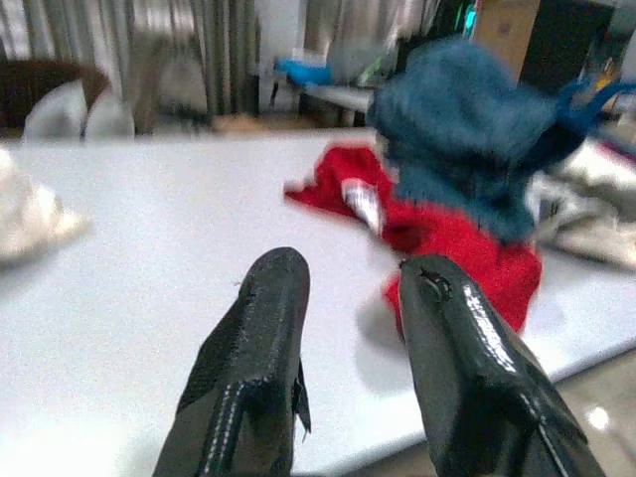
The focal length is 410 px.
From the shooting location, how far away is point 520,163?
0.400 meters

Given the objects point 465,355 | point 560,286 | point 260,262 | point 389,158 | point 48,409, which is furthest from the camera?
point 389,158

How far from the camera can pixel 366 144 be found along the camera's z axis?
52.4 cm

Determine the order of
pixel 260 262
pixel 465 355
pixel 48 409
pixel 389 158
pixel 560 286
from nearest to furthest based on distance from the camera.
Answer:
1. pixel 465 355
2. pixel 260 262
3. pixel 48 409
4. pixel 560 286
5. pixel 389 158

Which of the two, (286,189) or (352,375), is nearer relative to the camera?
(352,375)

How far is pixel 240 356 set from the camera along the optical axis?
0.061m

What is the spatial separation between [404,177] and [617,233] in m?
0.227

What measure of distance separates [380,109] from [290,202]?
17.0 centimetres

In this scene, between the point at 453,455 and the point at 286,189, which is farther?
the point at 286,189

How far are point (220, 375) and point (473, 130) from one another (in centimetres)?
42.0

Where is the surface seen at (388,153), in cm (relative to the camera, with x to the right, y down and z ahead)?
(8.3, -10.5, 50.3)

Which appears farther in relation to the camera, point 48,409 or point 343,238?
point 343,238

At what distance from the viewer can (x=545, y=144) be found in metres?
0.394

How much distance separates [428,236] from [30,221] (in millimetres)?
347

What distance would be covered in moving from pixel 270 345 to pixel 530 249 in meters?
0.358

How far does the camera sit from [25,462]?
0.657 ft

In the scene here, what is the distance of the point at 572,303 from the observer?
1.157 feet

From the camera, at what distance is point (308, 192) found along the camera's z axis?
1.627 ft

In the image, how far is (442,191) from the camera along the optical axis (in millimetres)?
428

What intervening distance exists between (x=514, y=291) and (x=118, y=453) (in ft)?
0.904

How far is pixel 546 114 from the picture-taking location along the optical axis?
379 millimetres

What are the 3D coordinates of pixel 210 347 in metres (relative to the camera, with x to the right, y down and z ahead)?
(-0.018, 0.018, 0.067)

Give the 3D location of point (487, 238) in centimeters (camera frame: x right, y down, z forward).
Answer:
(14.8, 0.0, 36.1)
